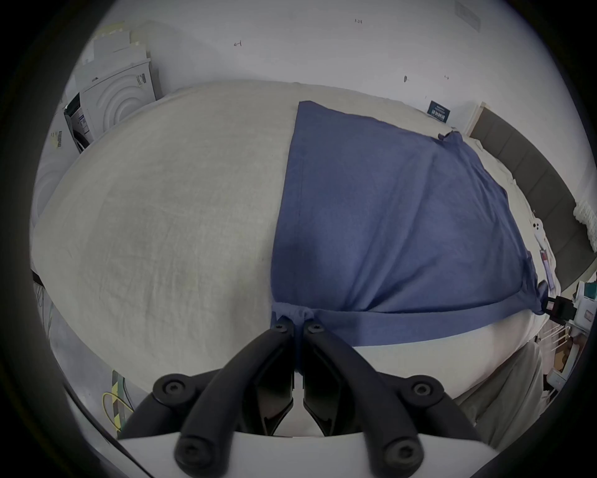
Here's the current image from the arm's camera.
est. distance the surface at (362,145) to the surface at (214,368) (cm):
36.1
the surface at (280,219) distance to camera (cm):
17.1
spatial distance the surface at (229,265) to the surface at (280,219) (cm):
6.6
